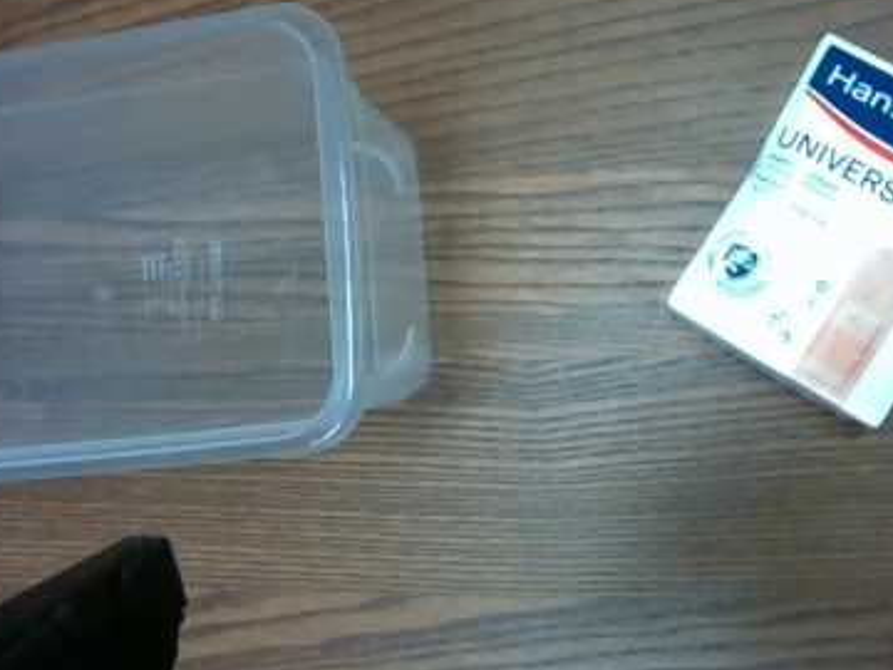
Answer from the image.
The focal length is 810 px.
Projected onto the approach axis, the distance from the fingertips to the container seen at (115, 289) comes to 24.8 centimeters.
To bring the tool in line with the container seen at (115, 289), nudge it left.
